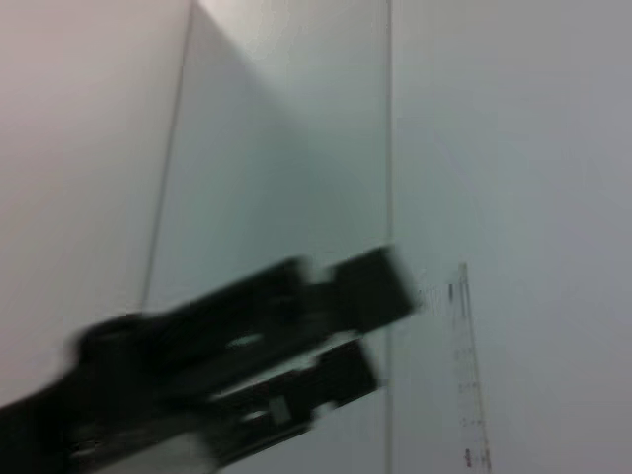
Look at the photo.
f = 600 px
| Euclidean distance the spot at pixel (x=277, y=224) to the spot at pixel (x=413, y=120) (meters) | 0.198 |
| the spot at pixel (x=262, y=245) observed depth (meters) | 0.711 |
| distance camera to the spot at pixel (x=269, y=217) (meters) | 0.719 |
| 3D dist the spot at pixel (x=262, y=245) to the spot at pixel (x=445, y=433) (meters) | 0.315 |
